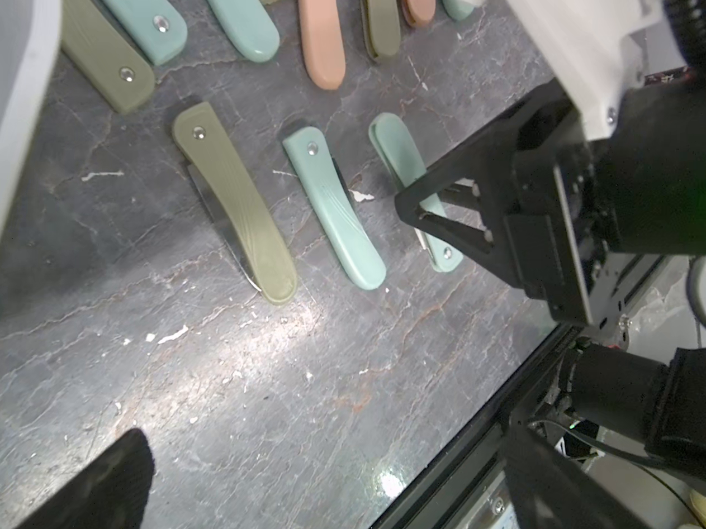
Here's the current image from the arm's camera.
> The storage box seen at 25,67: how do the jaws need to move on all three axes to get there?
75 millimetres left, 80 millimetres up and 39 millimetres forward
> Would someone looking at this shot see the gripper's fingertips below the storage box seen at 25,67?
yes
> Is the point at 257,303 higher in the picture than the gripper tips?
yes
